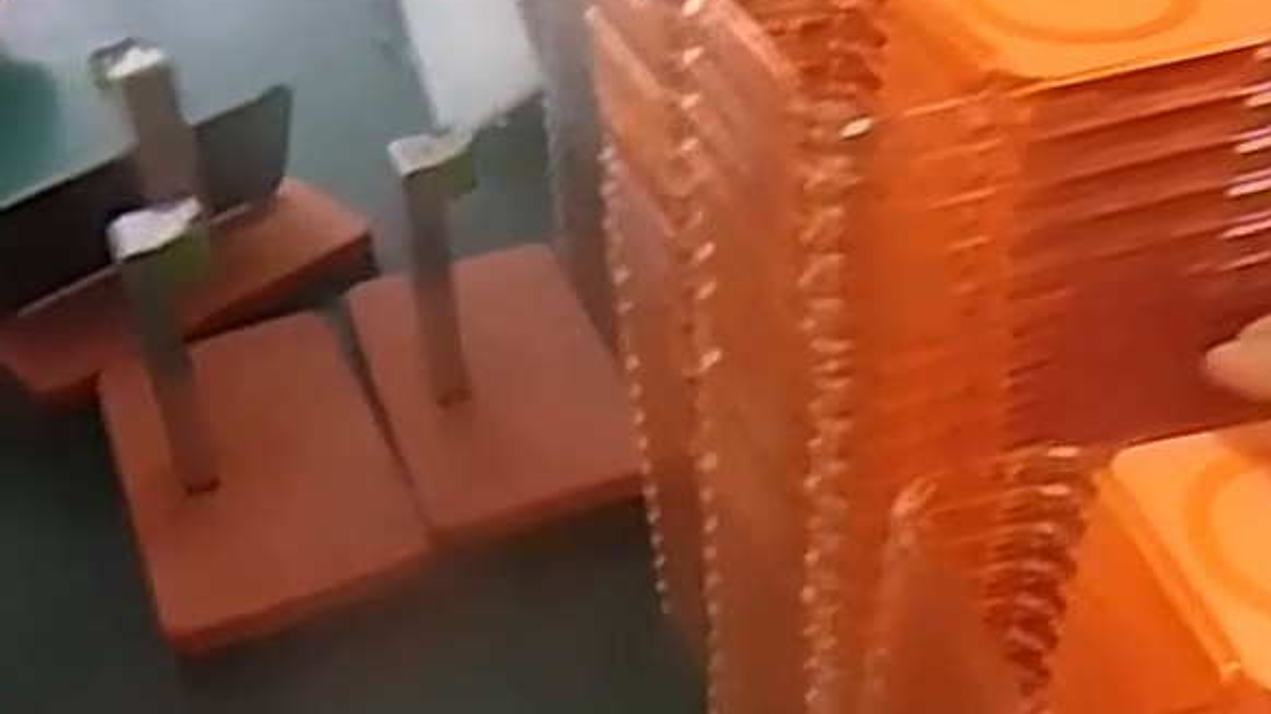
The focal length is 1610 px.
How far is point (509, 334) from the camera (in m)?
0.600
